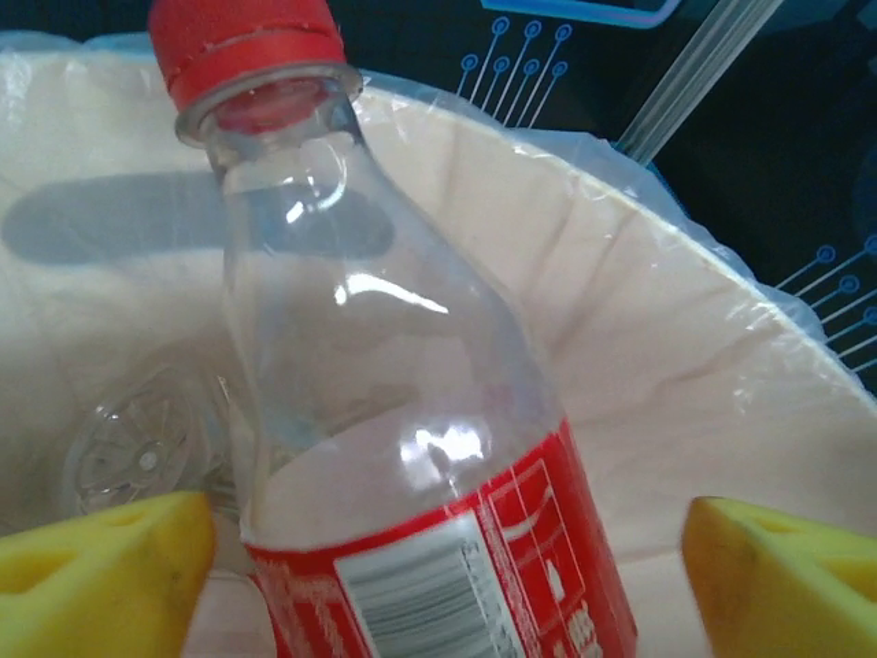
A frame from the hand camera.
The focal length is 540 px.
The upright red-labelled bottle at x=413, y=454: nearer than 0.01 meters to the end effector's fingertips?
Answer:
no
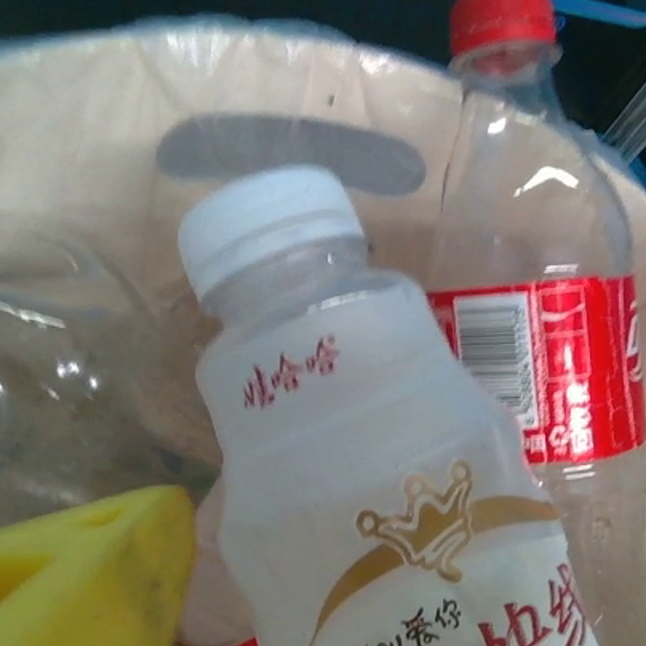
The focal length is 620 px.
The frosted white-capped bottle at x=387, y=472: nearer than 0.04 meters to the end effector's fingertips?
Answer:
yes
